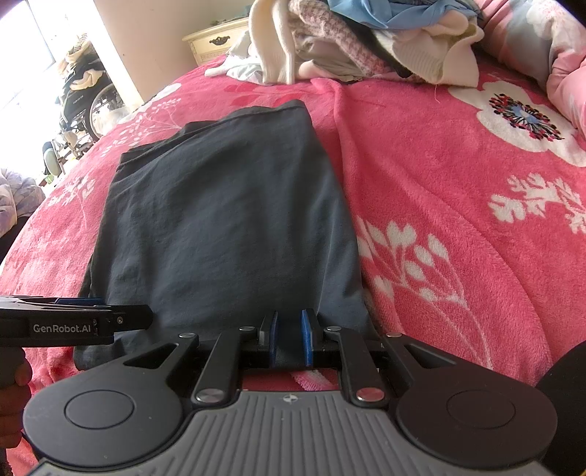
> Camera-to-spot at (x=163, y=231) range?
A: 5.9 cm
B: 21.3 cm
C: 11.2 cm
B
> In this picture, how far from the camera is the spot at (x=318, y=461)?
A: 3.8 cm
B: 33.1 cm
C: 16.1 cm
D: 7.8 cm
A
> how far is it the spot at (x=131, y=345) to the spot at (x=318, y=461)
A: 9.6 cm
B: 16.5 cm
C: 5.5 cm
B
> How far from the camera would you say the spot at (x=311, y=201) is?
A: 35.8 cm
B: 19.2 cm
B
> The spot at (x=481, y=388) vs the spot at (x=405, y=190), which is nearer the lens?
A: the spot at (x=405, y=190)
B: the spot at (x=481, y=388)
B
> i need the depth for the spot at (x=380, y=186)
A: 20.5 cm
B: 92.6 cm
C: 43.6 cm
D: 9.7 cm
A
